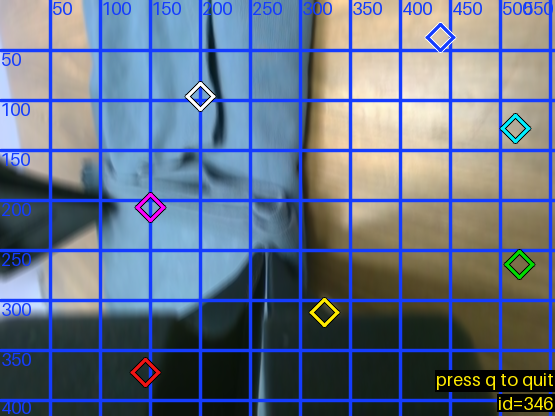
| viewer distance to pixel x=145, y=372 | 1.2 inches |
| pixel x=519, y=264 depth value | 3.5 inches |
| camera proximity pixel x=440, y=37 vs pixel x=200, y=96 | pixel x=440, y=37 |
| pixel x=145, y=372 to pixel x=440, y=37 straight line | 4.0 inches |
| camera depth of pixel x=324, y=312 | 3.2 inches |
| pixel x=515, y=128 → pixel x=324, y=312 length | 2.6 inches |
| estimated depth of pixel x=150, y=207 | 8.8 inches |
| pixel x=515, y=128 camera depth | 3.3 inches |
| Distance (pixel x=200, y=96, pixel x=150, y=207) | 3.7 inches |
